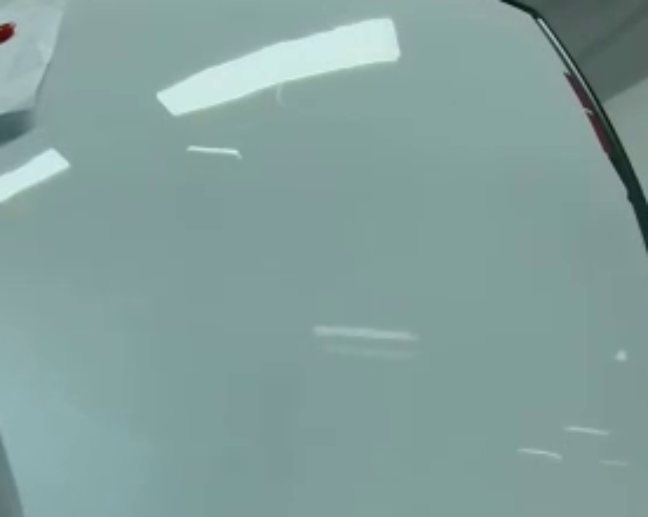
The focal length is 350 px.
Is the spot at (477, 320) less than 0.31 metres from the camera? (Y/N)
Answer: Y
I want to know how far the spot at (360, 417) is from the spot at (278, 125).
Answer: 0.163 metres
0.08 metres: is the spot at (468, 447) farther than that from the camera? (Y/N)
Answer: Y
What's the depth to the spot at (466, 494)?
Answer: 0.129 metres
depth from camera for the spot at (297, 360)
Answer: 0.140 metres
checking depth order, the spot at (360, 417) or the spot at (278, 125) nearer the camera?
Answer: The spot at (360, 417)
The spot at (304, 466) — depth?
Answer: 0.119 metres
